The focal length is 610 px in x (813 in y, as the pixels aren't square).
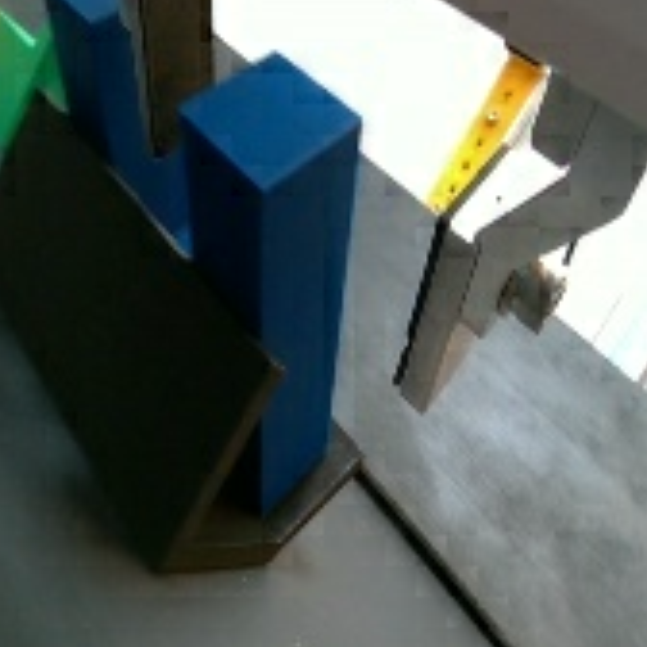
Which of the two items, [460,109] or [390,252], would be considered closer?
[390,252]

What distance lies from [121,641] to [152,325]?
6.1 centimetres

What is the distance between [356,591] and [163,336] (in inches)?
4.93

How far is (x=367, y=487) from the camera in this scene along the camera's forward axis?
0.370m

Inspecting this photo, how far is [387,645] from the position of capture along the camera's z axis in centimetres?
21.8

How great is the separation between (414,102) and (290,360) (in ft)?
1.795

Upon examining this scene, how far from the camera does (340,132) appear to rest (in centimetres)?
13.4

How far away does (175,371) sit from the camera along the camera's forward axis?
14.9 centimetres

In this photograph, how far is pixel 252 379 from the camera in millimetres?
139

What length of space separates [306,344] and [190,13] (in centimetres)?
6.9

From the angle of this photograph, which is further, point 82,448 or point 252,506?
point 252,506

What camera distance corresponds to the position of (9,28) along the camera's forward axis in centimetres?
32.9

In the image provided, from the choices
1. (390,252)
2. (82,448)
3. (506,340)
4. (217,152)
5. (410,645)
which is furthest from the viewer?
(390,252)

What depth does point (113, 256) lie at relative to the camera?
0.536ft

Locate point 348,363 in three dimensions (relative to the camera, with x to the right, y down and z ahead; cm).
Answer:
(1.6, 2.1, 41.4)

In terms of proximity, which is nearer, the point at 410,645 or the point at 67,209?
the point at 67,209

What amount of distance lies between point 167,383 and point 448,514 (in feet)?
0.816

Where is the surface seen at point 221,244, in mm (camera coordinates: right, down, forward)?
(-24, -14, 142)

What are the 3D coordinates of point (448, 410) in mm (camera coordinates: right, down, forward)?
(80, 43, 403)

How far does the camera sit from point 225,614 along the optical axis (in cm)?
15.3

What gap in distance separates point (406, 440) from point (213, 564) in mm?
236

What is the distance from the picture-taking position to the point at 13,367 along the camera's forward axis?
0.161m

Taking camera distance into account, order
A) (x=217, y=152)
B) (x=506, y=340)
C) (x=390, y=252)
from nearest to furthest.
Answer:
(x=217, y=152) < (x=506, y=340) < (x=390, y=252)
